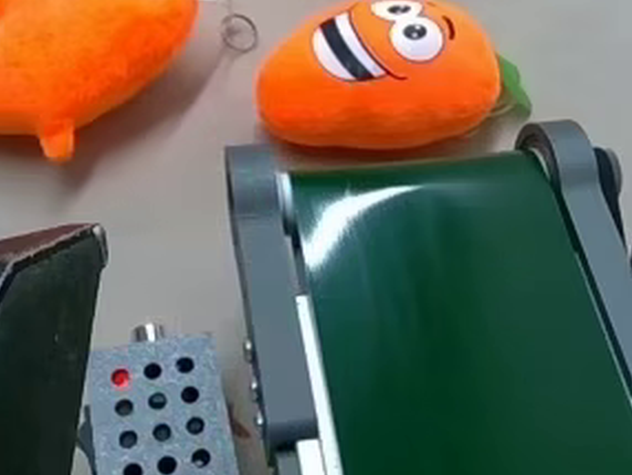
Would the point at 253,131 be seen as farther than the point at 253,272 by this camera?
Yes

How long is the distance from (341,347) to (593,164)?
0.103 meters

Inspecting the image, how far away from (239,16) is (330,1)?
0.134ft

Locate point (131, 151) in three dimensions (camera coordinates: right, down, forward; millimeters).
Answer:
(-71, -33, 334)

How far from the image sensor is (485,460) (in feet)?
0.746

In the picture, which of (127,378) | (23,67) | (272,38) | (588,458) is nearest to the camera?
(588,458)

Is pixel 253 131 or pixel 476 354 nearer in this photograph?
pixel 476 354

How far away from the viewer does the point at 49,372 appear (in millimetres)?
81

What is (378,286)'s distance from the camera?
0.252 meters

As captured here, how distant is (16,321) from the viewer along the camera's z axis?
0.236 ft

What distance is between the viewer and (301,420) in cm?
23.1

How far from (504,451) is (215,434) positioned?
0.086 m

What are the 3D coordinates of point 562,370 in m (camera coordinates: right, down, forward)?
(0.068, 0.037, 0.243)

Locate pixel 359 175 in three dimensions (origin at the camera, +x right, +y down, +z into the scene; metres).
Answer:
(0.013, -0.019, 0.271)

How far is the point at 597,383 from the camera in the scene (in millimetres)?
242

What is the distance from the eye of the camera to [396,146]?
0.329 m

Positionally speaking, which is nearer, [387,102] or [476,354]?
[476,354]

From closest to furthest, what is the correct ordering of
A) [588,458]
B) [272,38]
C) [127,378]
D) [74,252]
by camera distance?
1. [74,252]
2. [588,458]
3. [127,378]
4. [272,38]

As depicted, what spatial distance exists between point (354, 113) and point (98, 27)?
0.098m

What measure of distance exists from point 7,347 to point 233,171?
195 millimetres

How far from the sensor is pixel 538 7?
15.57 inches

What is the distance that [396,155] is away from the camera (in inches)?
13.17

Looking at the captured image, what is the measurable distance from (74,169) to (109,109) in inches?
1.04
